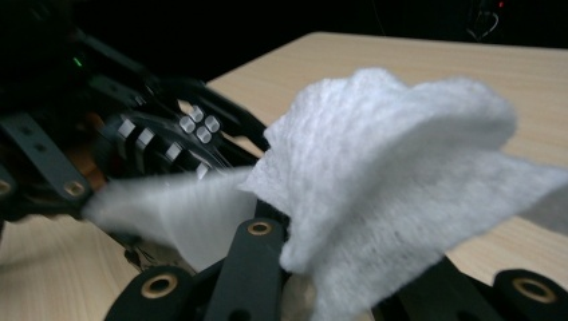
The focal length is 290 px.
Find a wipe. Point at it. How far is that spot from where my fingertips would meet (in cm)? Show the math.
Where the fingertips would meet: at (306, 177), depth ≈ 11.2 cm
Wipe: at (385, 170), depth ≈ 5.9 cm
Ahead = object depth - fingertip depth = 5.9 - 11.2 = -5.3 cm
Right of the fingertips ≈ 1.2 cm
Down from the fingertips ≈ -0.4 cm
Total distance = √(ahead² + right² + down²) = √((-5.3)² + 1.2² + (-0.4)²) = 5.4 cm
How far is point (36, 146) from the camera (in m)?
0.113
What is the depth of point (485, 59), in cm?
37.8
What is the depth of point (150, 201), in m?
0.107
